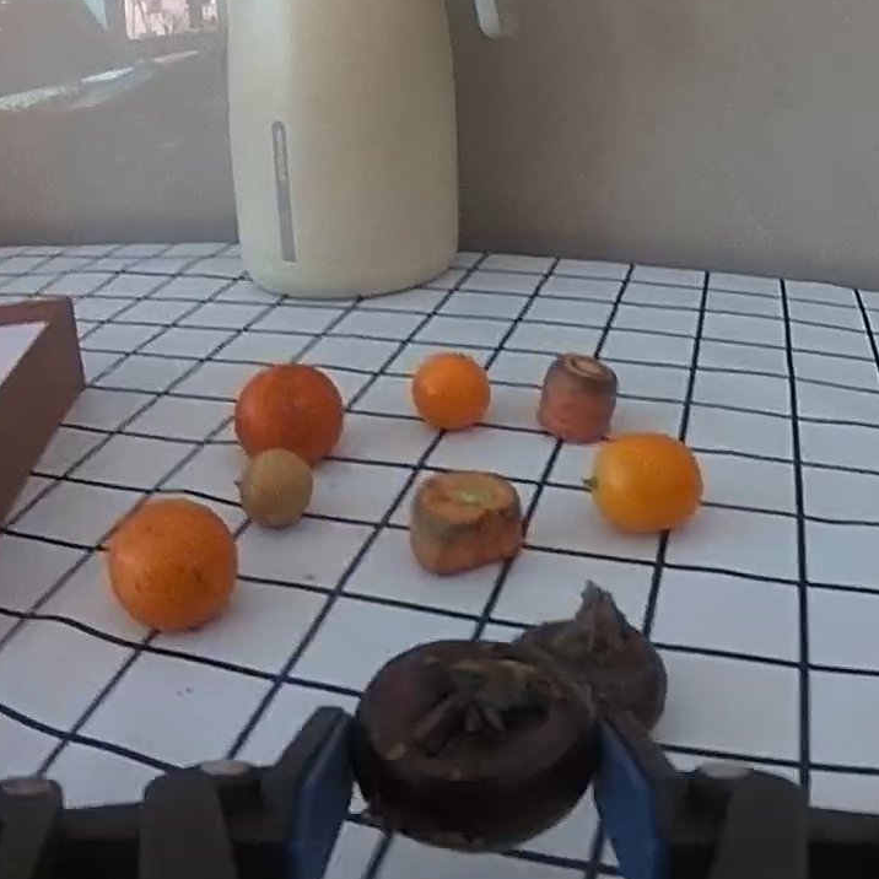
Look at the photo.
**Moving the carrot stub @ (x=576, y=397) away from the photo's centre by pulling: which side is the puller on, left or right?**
right

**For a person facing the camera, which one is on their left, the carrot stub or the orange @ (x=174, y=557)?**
the carrot stub

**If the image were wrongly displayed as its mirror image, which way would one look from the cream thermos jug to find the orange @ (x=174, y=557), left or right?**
right

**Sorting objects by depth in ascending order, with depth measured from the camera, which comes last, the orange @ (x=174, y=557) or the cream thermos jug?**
the cream thermos jug

